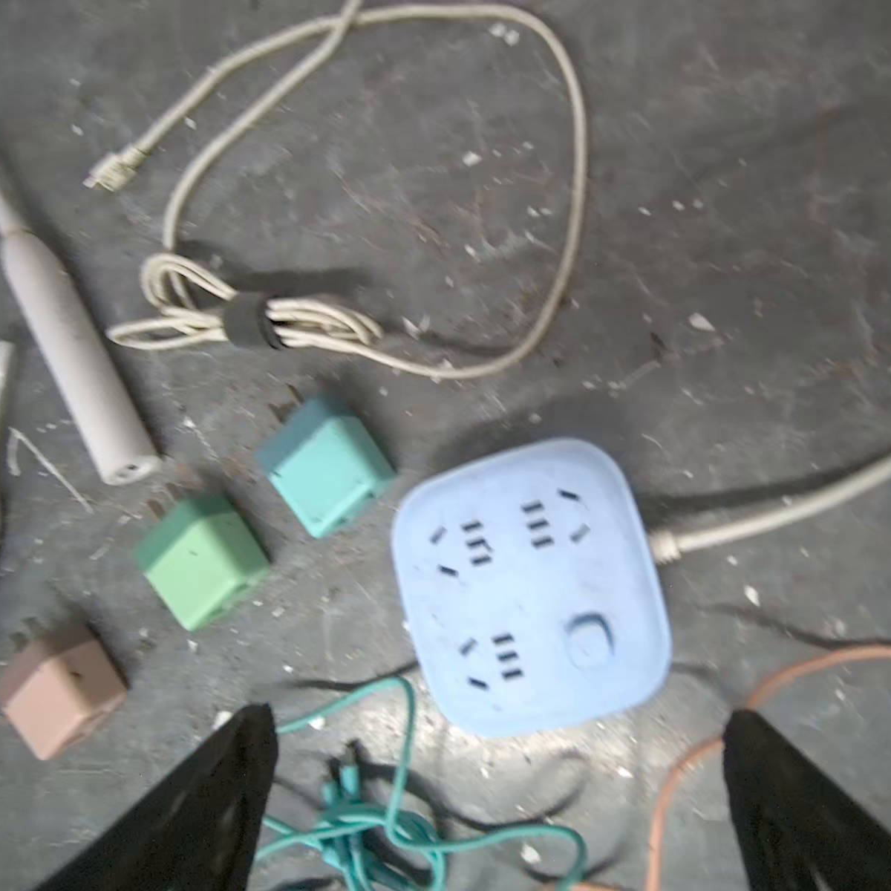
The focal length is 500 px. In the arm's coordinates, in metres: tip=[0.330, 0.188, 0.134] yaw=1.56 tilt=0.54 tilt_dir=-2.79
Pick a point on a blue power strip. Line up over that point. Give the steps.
Blue power strip: at (532, 586)
Where the gripper would land: (559, 602)
Error right in the image ≈ -0.011 m
Error up in the image ≈ 0.005 m
Image right, in the arm's axes = (cos(yaw), sin(yaw)) = (cos(1.56), sin(1.56)) = (0.011, 1.000)
Image up, in the arm's axes = (-sin(yaw), cos(yaw)) = (-1.000, 0.011)
Move = error right * image right + error up * image up = -0.011 * (0.011, 1.000) + 0.005 * (-1.000, 0.011) = (-0.005, -0.011) m
Goal = tip + move = (0.330, 0.188) + (-0.005, -0.011) = (0.325, 0.177) m
Distance to move = sqrt((-0.005)^2 + (-0.011)^2) = 0.012 m
Lined up already (within 0.02 m)? 0.012 < 0.02, so yes
